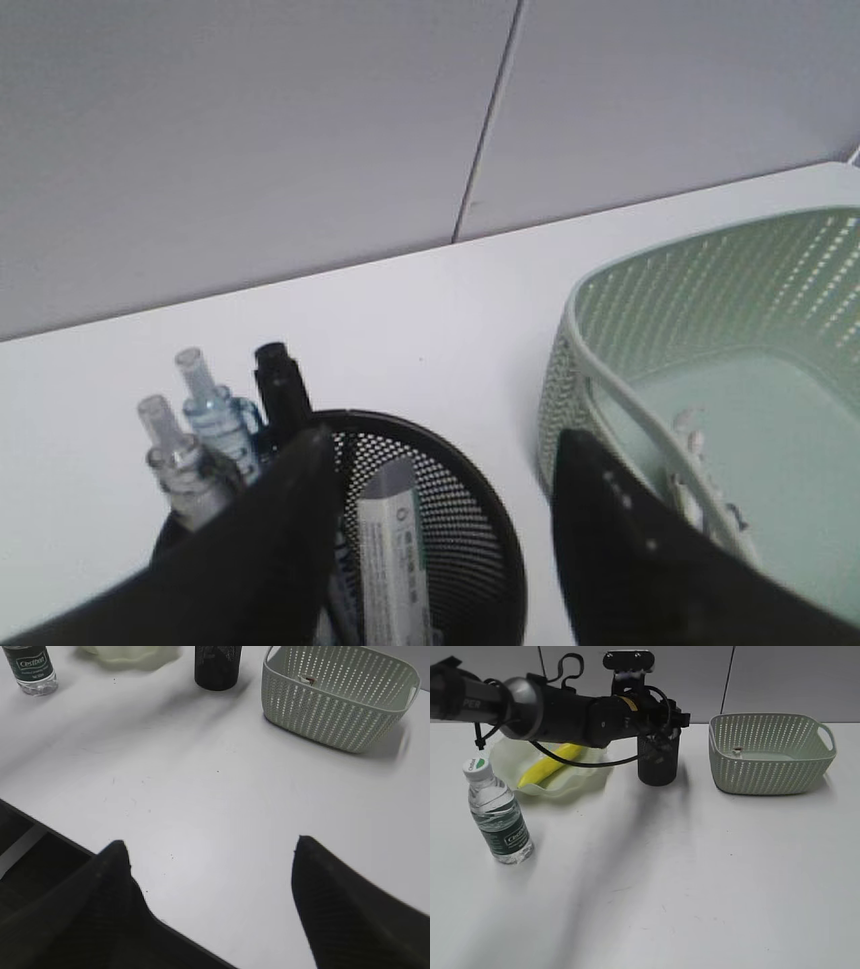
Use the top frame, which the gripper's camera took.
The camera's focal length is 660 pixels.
The remaining forward travel before the fingers are even with the pen holder at pixel (458, 539) is 3.6 centimetres.
To bring the jaws onto the green sleeve at pixel (396, 552) vertically in the wrist view, the gripper should travel 4.7 centimetres down.
The basket at pixel (670, 324) lies to the gripper's right.
Measured along the approach axis, the fingertips are short of the basket at pixel (670, 324) by 18.6 centimetres.
The sideways and vertical offset from the gripper's axis to the pen holder at pixel (458, 539) is 0.4 centimetres right and 4.7 centimetres down.
The lateral offset of the green sleeve at pixel (396, 552) from the gripper fingertips is 1.1 centimetres left.
